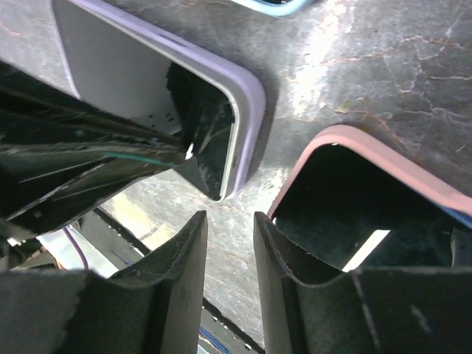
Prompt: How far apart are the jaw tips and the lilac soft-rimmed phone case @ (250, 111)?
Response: 0.056 m.

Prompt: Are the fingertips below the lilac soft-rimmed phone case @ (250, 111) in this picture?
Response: Yes.

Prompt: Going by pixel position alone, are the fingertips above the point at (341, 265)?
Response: Yes.

